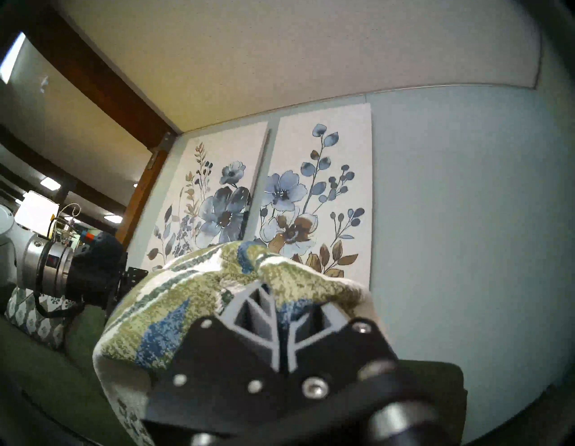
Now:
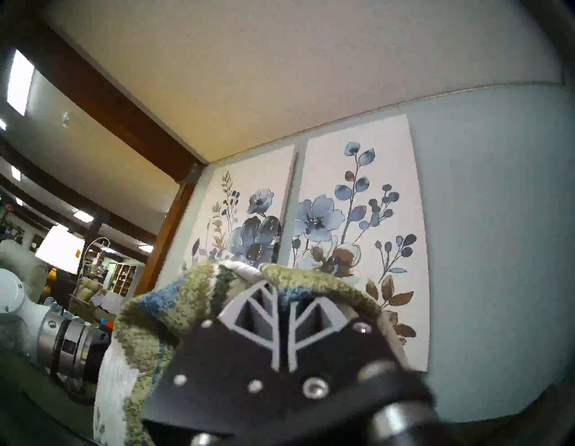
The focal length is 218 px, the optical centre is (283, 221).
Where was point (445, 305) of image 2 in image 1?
[383, 266]
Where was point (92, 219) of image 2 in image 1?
[59, 186]
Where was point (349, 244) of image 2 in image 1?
[309, 214]
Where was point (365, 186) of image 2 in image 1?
[327, 165]
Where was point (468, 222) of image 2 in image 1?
[409, 201]
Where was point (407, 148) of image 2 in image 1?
[367, 134]
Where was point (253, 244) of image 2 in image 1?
[224, 211]
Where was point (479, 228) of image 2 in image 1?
[418, 206]
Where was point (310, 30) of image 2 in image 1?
[290, 16]
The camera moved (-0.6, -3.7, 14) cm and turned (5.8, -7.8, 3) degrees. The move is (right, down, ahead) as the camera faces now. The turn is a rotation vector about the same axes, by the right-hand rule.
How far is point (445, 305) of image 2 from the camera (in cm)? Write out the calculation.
Same point in image 1: (383, 266)
Lens distortion: too large to triangulate
Depth by eye: about 69.1 cm
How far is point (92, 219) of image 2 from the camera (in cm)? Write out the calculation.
Same point in image 1: (59, 186)
Lens distortion: too large to triangulate
Depth by eye: about 389.3 cm
